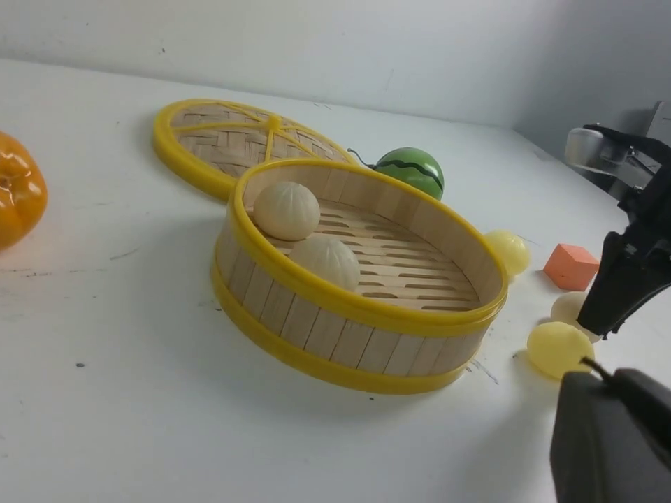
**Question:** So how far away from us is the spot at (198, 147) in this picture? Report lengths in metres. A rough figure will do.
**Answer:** Estimated at 0.61 metres.

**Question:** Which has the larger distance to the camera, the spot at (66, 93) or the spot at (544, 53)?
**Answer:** The spot at (544, 53), I'd say.

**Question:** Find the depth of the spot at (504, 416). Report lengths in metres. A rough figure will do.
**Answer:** Roughly 0.44 metres.

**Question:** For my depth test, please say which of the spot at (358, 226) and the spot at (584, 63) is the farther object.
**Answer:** Farther: the spot at (584, 63)

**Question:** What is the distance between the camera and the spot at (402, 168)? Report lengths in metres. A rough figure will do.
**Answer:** 0.62 metres, roughly.

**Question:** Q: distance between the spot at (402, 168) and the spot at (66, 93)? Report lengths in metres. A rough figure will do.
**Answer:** My estimate is 0.35 metres.

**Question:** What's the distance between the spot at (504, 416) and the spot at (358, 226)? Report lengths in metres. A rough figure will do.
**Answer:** About 0.21 metres, straight-line.

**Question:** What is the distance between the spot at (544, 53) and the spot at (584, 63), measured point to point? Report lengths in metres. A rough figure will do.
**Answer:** About 0.12 metres apart.

